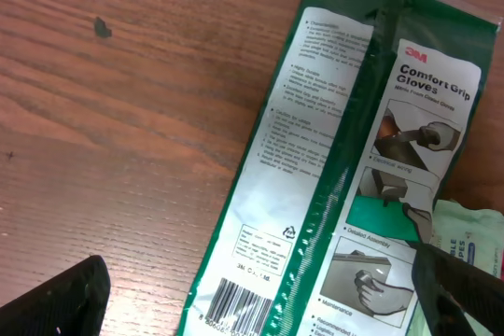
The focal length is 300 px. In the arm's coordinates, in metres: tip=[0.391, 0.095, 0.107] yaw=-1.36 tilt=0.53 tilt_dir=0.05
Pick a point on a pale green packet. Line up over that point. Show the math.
Pale green packet: at (469, 232)
Where the gripper would land: (238, 236)
Error right in the image ≈ 0.149 m
Error up in the image ≈ 0.003 m
Image right, in the arm's axes = (cos(yaw), sin(yaw)) = (cos(-1.36), sin(-1.36)) = (0.209, -0.978)
Image up, in the arm's axes = (-sin(yaw), cos(yaw)) = (0.978, 0.209)
Move = error right × image right + error up × image up = 0.149 × (0.209, -0.978) + 0.003 × (0.978, 0.209) = (0.034, -0.145) m
Goal = tip + move = (0.391, 0.095) + (0.034, -0.145) = (0.425, -0.050) m
Distance to move = √(0.034² + (-0.145)²) = 0.149 m
Already lined up (within 0.02 m)? 0.149 ≥ 0.02, so no
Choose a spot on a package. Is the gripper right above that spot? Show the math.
Package: at (331, 187)
Where the gripper would land: (238, 236)
Error right in the image ≈ 0.059 m
Error up in the image ≈ 0.031 m
Image right, in the arm's axes = (cos(yaw), sin(yaw)) = (cos(-1.36), sin(-1.36)) = (0.209, -0.978)
Image up, in the arm's axes = (-sin(yaw), cos(yaw)) = (0.978, 0.209)
Move = error right × image right + error up × image up = 0.059 × (0.209, -0.978) + 0.031 × (0.978, 0.209) = (0.043, -0.051) m
Goal = tip + move = (0.391, 0.095) + (0.043, -0.051) = (0.434, 0.044) m
Distance to move = √(0.043² + (-0.051)²) = 0.067 m
Lined up (within 0.02 m)? 0.067 ≥ 0.02, so no
